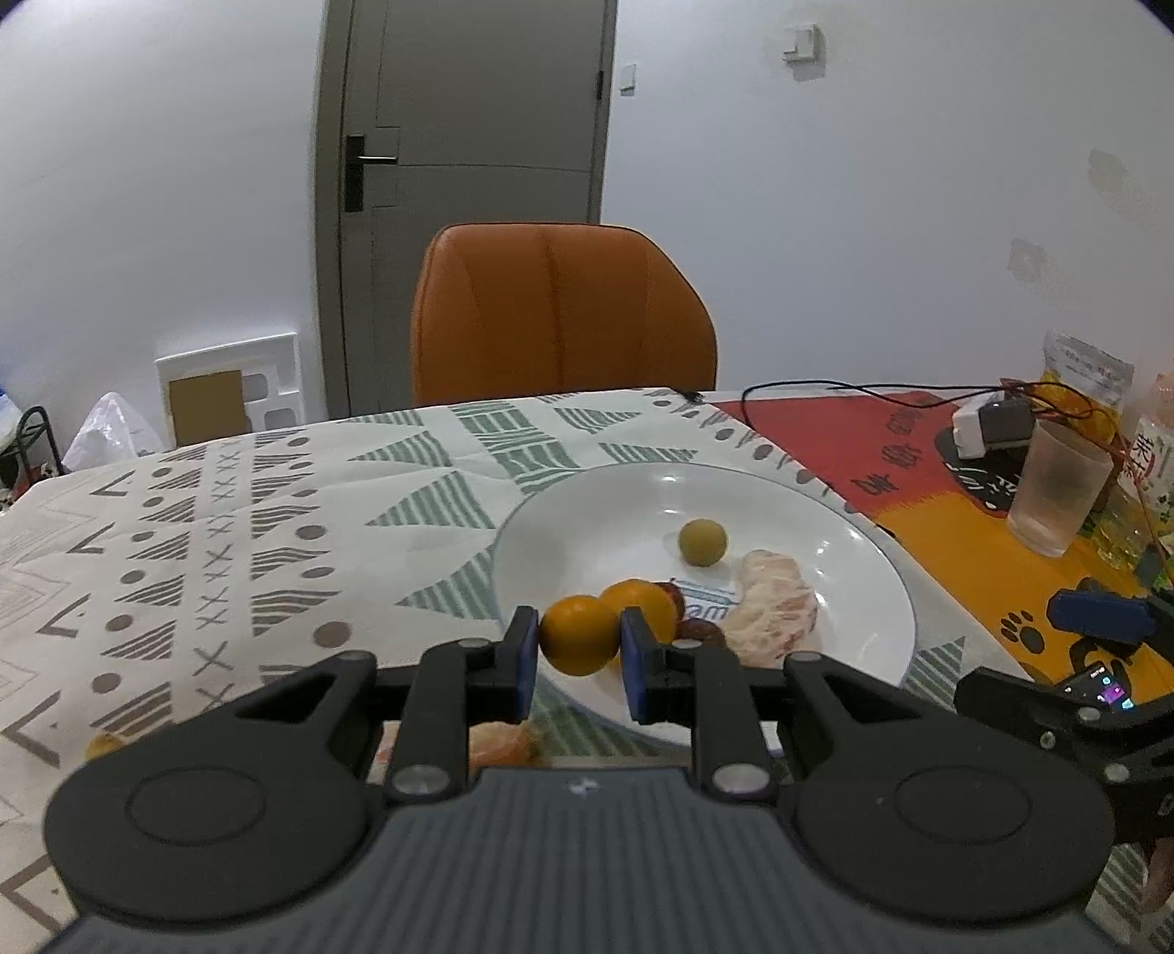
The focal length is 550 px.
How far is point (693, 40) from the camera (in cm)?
101.5
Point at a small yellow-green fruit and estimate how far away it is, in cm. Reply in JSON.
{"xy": [703, 541], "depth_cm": 29.3}
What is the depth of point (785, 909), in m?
0.038
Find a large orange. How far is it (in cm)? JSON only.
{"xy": [580, 627], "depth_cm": 13.8}
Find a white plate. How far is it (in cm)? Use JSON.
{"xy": [605, 525], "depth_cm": 30.4}
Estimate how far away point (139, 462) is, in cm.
35.8
